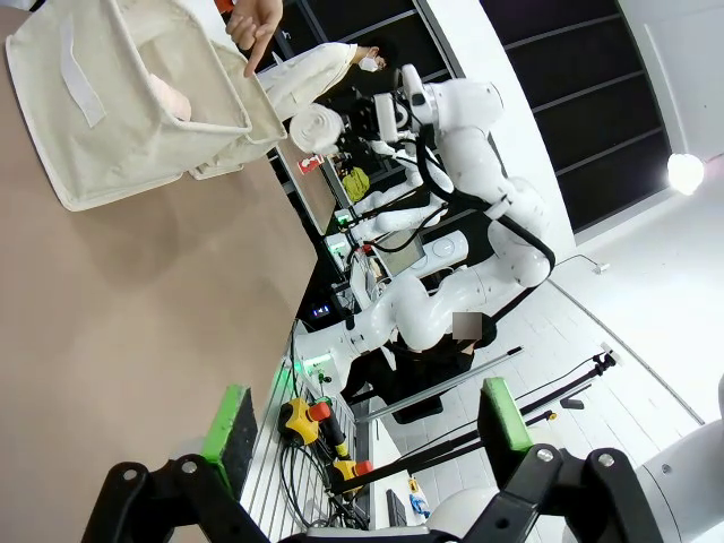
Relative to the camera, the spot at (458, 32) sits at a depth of 3772 mm.
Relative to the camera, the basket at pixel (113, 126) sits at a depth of 281 mm.
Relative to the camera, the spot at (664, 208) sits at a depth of 4059 mm.
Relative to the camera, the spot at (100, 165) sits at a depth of 297 mm.
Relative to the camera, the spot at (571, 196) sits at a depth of 4339 mm.
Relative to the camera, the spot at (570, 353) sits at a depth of 3164 mm.
